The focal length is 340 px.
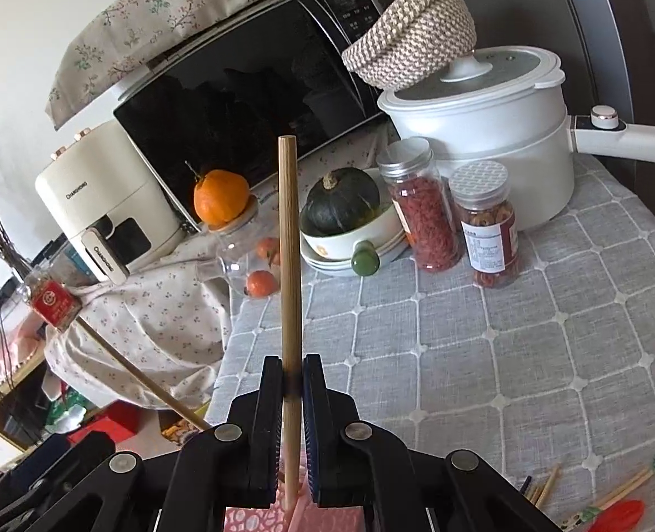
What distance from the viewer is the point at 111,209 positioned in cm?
51.7

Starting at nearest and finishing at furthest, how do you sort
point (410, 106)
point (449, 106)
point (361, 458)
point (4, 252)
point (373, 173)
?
point (361, 458), point (449, 106), point (410, 106), point (373, 173), point (4, 252)

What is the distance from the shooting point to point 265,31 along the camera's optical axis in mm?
415

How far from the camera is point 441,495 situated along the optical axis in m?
0.061

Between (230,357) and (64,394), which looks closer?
(230,357)

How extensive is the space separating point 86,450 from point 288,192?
0.147 m

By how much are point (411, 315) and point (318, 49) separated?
412 mm

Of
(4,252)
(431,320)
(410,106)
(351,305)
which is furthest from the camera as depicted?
(4,252)

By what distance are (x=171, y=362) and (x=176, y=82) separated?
0.515m

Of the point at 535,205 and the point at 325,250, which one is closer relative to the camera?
the point at 535,205

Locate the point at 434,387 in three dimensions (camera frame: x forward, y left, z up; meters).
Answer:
(0.283, -0.097, -0.107)

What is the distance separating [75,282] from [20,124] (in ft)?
1.543

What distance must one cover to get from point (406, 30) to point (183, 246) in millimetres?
496

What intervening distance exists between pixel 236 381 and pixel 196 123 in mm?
372

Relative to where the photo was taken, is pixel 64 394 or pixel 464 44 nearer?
pixel 464 44

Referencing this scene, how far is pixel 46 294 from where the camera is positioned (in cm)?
55.0

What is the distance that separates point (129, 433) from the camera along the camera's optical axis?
821 millimetres

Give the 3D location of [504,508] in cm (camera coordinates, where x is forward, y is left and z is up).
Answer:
(5.1, -3.9, -5.0)

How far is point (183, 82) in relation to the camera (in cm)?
41.6

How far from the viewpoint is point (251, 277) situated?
0.496 metres

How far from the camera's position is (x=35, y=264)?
2.039ft

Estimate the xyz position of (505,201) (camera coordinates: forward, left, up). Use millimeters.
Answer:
(283, -165, 60)

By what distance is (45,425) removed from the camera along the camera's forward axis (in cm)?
65.2
